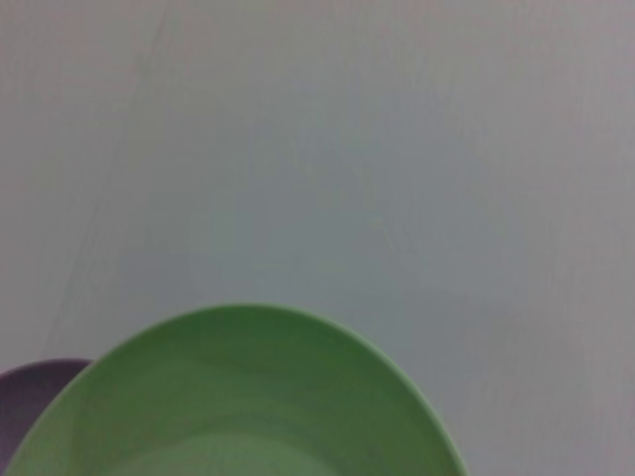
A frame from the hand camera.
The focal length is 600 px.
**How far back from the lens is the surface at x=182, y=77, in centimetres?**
68.7 cm.

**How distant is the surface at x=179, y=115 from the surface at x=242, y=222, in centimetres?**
15.3 cm.

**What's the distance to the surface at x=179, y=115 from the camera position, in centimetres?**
67.3 cm.

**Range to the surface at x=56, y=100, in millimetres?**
705 mm.

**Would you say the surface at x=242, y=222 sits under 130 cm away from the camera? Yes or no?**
Yes.

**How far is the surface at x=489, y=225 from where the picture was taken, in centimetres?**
57.4 cm.

